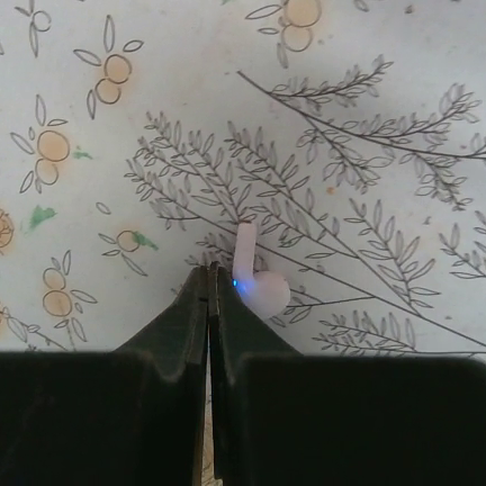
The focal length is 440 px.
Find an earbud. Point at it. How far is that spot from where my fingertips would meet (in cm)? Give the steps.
Where the fingertips would meet: at (210, 277), depth ≈ 14.9 cm
Earbud: at (264, 291), depth ≈ 14.6 cm
Ahead = object depth − fingertip depth = 14.6 − 14.9 = -0.3 cm
Right of the fingertips ≈ 1.8 cm
Down from the fingertips ≈ 0.4 cm
Distance = √(ahead² + right² + down²) = √((-0.3)² + 1.8² + 0.4²) = 1.9 cm
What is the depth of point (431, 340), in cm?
14.0
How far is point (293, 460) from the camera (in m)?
0.030
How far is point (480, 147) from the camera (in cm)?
12.4
